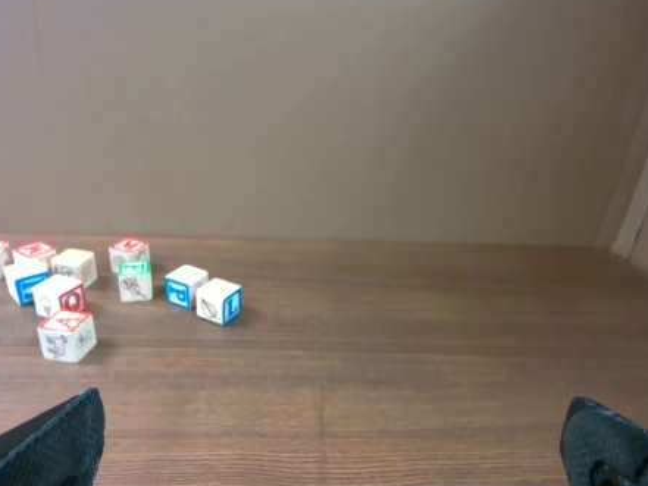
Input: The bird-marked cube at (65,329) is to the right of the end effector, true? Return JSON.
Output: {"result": false}
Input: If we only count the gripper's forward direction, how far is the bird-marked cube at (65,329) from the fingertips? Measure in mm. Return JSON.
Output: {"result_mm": 241}
